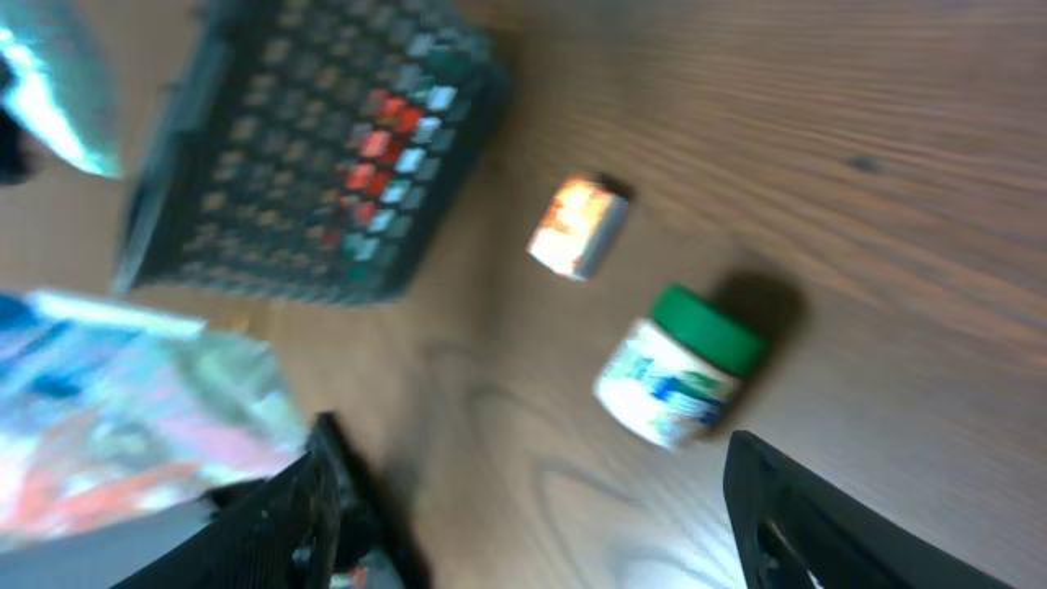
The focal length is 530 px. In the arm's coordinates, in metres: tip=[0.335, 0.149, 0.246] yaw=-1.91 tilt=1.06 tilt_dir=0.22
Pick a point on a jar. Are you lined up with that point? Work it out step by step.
Jar: pixel (684, 359)
Spot straight below the gripper: (875, 507)
Error right in the picture ~ -0.063 m
Error up in the picture ~ 0.075 m
Picture right, in the arm's axes = (cos(yaw), sin(yaw)) = (cos(-1.91), sin(-1.91)) = (-0.333, -0.943)
Picture up, in the arm's axes = (-sin(yaw), cos(yaw)) = (0.943, -0.333)
Move = error right * picture right + error up * picture up = -0.063 * (-0.333, -0.943) + 0.075 * (0.943, -0.333) = (0.092, 0.034) m
Goal = tip + move = (0.335, 0.149) + (0.092, 0.034) = (0.427, 0.183) m
Length of the move = sqrt(0.092**2 + 0.034**2) = 0.098 m
Lined up (within 0.02 m)? 0.098 >= 0.02, so no
